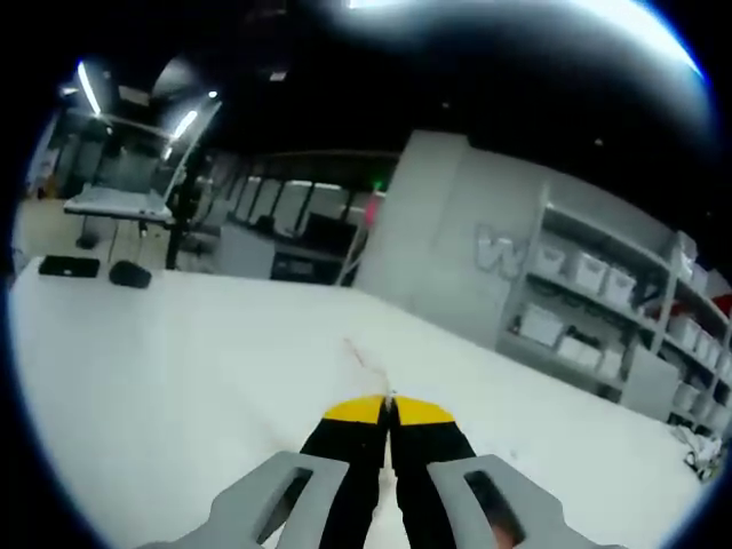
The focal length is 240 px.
Prompt: Who's closer to the camera, the spot at [353, 228] or the spot at [549, 429]?
(1) the spot at [353, 228]
(2) the spot at [549, 429]
Response: 2

Prompt: How far is the spot at [356, 327] from where the picture was taken?
(1) 39.8 centimetres
(2) 59.0 centimetres
Response: 2

Prompt: Distance of the spot at [263, 381] relative to the spot at [356, 327]?
(1) 34.8 centimetres
(2) 18.9 centimetres
Response: 1

Prompt: Is the spot at [451, 408] nearer the camera than the spot at [263, 381], or is it the reverse?
(1) the spot at [263, 381]
(2) the spot at [451, 408]
Response: 1

